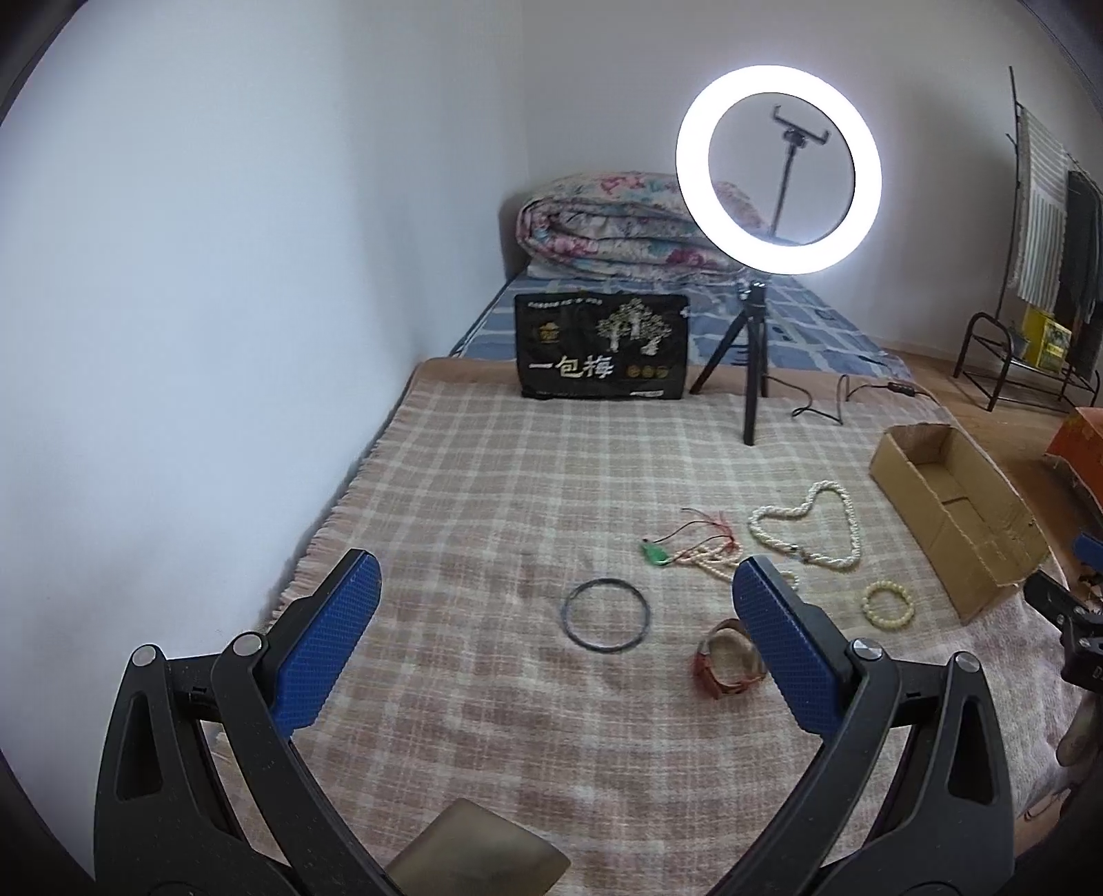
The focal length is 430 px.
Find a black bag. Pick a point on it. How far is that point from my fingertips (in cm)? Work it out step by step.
Where the fingertips would meet: pixel (551, 544), depth ≈ 13.1 cm
Black bag: pixel (580, 343), depth ≈ 56.3 cm
Forward = object depth − fingertip depth = 56.3 − 13.1 = 43.2 cm
Right of the fingertips ≈ 3.7 cm
Down from the fingertips ≈ -15.6 cm
Straight-line distance = √(forward² + right² + down²) = √(43.2² + 3.7² + (-15.6)²) = 46.1 cm
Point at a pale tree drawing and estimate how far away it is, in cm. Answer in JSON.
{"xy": [629, 322], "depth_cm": 54.7}
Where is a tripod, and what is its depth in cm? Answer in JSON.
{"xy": [752, 316], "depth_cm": 48.5}
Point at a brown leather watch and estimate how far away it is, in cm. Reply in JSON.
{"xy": [702, 661], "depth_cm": 26.5}
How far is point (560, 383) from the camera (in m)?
0.58
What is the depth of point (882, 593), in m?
0.29
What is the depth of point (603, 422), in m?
0.55
